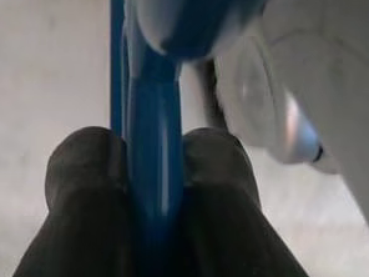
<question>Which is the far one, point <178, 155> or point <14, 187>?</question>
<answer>point <14, 187></answer>
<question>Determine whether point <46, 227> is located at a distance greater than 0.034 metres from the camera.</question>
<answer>Yes.</answer>
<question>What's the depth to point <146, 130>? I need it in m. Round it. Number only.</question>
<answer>0.08</answer>
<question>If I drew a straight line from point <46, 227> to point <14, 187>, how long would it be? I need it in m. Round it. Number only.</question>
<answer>0.60</answer>
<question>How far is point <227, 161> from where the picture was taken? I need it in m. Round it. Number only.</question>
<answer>0.09</answer>
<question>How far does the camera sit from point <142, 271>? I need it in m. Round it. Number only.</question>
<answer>0.07</answer>
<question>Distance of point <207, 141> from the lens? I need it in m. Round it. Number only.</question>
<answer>0.09</answer>
